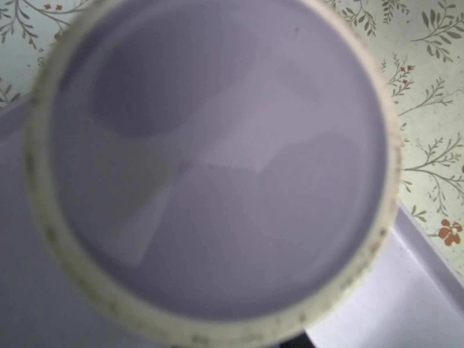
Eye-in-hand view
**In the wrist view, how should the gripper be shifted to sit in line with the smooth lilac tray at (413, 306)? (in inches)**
right 4.4 in / down 1.6 in

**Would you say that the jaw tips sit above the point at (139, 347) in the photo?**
yes

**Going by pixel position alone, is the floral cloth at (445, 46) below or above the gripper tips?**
above

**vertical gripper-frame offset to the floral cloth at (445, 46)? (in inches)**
up 4.1 in

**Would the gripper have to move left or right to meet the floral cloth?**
right

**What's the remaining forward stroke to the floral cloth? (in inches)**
5.1 in

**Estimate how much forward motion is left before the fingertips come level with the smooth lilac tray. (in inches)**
0.5 in

